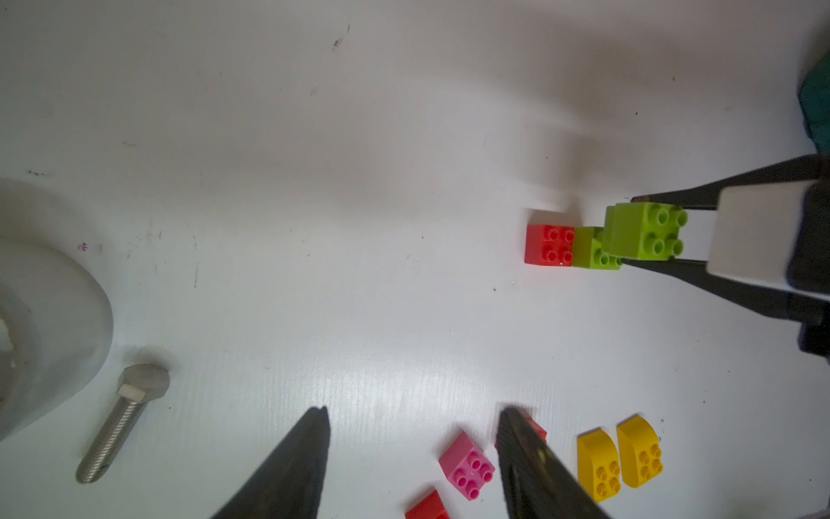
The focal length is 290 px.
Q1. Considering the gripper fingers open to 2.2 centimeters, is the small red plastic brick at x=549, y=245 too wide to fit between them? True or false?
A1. true

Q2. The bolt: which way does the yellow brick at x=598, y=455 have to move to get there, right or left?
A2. left

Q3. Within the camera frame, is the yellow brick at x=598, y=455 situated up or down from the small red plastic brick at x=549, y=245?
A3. down

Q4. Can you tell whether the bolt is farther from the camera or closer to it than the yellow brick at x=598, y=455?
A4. closer

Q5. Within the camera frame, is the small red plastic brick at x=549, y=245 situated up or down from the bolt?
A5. up

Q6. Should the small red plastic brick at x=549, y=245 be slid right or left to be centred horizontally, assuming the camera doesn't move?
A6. left

